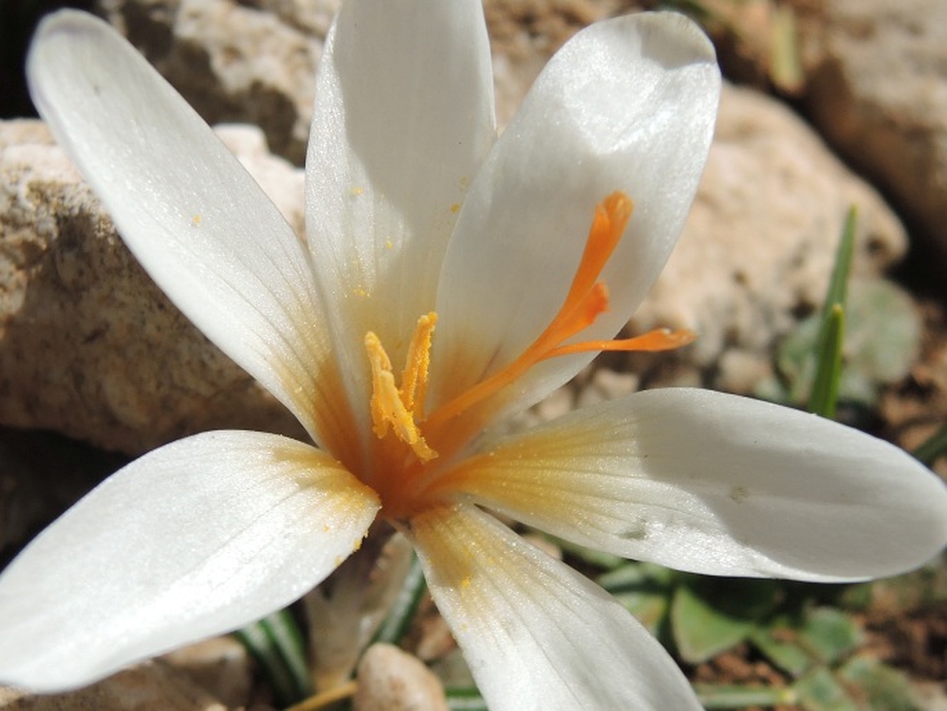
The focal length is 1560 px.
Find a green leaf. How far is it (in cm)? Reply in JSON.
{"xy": [834, 327], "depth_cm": 12.8}
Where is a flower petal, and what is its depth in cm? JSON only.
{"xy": [185, 210], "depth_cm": 10.1}
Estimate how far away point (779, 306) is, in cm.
15.6
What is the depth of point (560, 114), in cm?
10.9
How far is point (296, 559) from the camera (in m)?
0.097
